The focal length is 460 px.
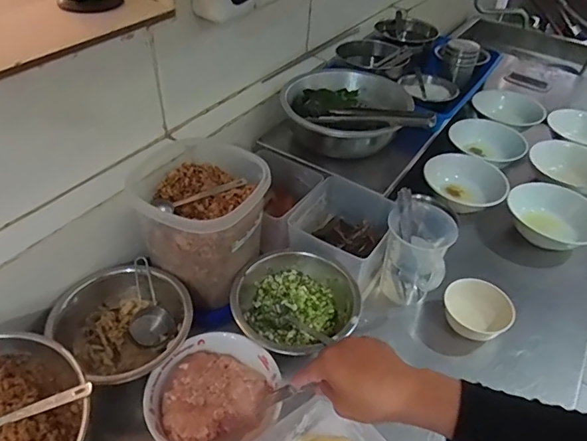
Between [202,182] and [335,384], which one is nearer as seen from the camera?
[335,384]

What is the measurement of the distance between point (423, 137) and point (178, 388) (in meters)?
0.59

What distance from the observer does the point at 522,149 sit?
0.92 metres

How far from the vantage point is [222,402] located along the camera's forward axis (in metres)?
0.53

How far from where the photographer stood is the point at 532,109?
101.2 centimetres

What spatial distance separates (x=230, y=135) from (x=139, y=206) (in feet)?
0.89

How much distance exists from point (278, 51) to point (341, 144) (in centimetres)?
25.8

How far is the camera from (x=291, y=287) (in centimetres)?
65.7

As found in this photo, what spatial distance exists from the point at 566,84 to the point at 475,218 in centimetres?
75.2

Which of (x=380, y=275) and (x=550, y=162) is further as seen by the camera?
(x=550, y=162)

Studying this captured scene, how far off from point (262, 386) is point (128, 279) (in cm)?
24.2

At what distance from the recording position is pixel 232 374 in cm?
55.8

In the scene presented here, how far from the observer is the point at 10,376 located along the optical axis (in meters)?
0.47

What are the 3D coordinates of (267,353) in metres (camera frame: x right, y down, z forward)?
(-0.031, 0.160, 0.558)

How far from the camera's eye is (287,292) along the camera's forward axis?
654mm

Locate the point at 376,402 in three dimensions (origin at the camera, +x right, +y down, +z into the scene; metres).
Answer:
(0.071, 0.155, 0.397)

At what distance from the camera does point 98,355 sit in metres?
0.57

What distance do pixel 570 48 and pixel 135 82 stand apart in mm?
1446

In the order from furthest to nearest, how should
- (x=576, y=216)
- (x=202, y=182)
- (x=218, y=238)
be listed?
(x=576, y=216)
(x=202, y=182)
(x=218, y=238)

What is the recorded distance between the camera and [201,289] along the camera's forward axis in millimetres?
623

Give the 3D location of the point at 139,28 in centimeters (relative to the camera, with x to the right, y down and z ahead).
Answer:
(-19.9, -24.9, 59.9)

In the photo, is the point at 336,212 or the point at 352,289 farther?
the point at 336,212

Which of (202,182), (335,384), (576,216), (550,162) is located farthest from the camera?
(550,162)
